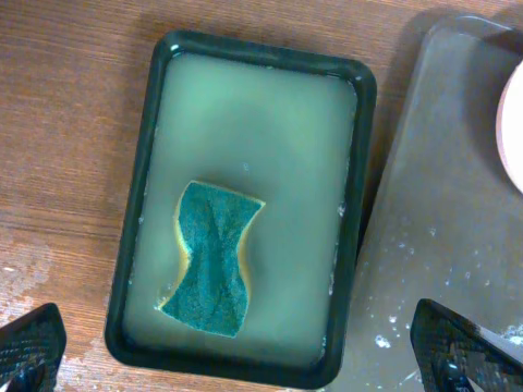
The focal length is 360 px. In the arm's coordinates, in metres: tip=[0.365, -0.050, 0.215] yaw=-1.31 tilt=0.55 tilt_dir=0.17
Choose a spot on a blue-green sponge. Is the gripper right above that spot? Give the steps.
Blue-green sponge: pixel (213, 259)
Spot straight below the gripper: (226, 260)
Offset right in the image ≈ -0.011 m
Offset up in the image ≈ 0.002 m
Image right, in the arm's axes = (cos(yaw), sin(yaw)) = (cos(-1.31), sin(-1.31)) = (0.258, -0.966)
Image up, in the arm's axes = (-sin(yaw), cos(yaw)) = (0.966, 0.258)
Move = offset right · image right + offset up · image up = -0.011 · (0.258, -0.966) + 0.002 · (0.966, 0.258) = (-0.001, 0.011) m
Goal = tip + move = (0.365, -0.050) + (-0.001, 0.011) = (0.364, -0.039) m
Distance to move = √((-0.001)² + 0.011²) = 0.011 m
Lined up (within 0.02 m)? 0.011 < 0.02, so yes
